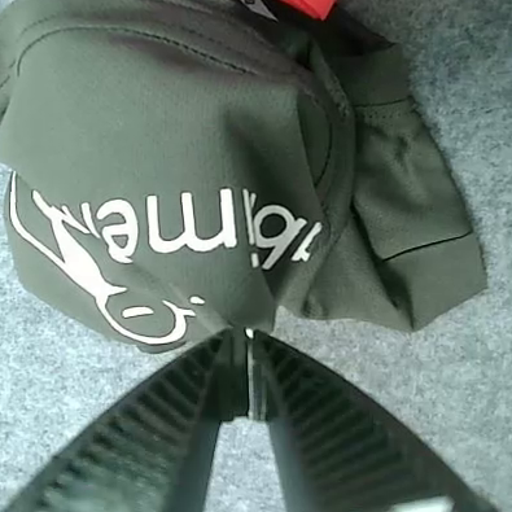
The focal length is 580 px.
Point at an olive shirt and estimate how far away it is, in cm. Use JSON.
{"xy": [175, 192], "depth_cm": 12.8}
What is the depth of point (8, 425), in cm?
25.9
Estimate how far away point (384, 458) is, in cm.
9.0
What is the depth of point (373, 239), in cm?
20.3
